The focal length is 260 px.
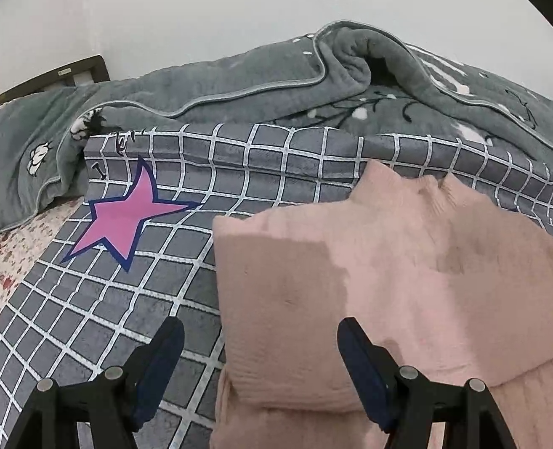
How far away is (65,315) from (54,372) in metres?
0.062

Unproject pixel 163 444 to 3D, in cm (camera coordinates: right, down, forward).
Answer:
(-6.2, 12.1, 9.4)

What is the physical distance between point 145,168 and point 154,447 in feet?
1.044

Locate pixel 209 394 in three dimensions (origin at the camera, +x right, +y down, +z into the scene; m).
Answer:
(-0.038, 0.098, 0.123)

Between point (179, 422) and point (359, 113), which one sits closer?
point (179, 422)

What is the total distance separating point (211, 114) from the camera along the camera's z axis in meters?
0.308

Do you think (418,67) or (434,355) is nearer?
(434,355)

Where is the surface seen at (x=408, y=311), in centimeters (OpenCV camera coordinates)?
(9.1, 5.6, 15.2)

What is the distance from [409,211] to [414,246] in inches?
1.73

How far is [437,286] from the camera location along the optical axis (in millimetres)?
165

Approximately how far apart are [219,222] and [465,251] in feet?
0.717

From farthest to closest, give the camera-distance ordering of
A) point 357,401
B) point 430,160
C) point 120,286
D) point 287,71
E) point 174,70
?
point 174,70 → point 287,71 → point 430,160 → point 120,286 → point 357,401

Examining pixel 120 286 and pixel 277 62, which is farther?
pixel 277 62

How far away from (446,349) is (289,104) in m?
0.304

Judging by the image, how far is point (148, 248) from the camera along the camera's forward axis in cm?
22.8

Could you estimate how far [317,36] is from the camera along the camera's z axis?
28.1cm

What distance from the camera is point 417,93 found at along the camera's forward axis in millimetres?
274

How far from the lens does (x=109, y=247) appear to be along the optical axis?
0.778 feet

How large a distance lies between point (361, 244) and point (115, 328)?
0.210 m

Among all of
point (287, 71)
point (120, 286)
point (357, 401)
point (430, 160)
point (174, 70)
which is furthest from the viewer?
point (174, 70)

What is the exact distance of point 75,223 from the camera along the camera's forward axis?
28.1 centimetres

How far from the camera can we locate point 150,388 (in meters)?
0.064

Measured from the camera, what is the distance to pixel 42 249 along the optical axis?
10.44 inches
